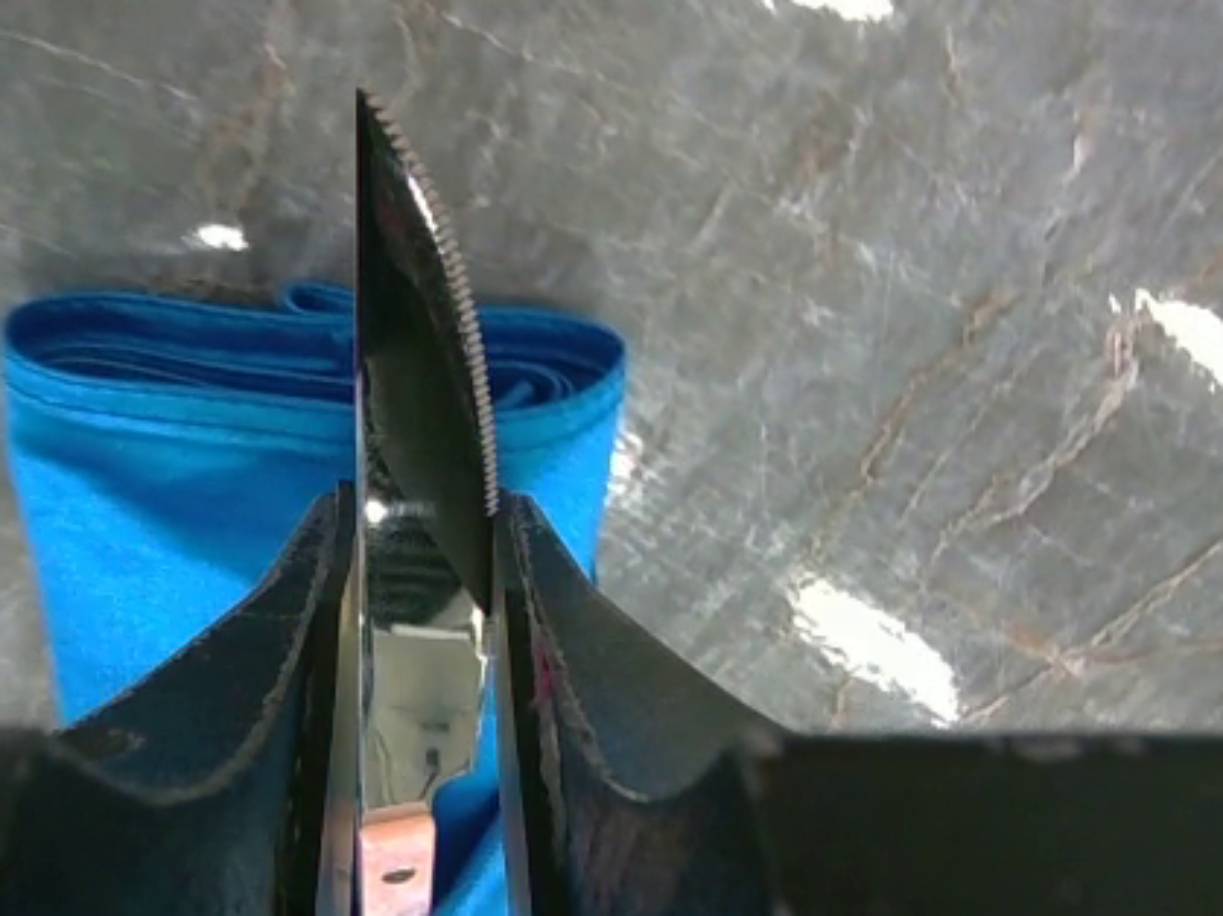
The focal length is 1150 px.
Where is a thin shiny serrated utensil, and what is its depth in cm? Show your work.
Position in the image: (427, 415)
Edges: (360, 523), (491, 523)
Apparent span = 491 - 360 = 131 px
Actual span ~ 1.6 cm
Distance = focal length * actual span / apparent span = 1150 * 1.6 / 131 = 14.0 cm
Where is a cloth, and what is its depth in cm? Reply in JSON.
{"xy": [179, 427], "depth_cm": 17.4}
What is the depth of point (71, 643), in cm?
19.5
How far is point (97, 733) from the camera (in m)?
0.08
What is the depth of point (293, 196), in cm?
16.9
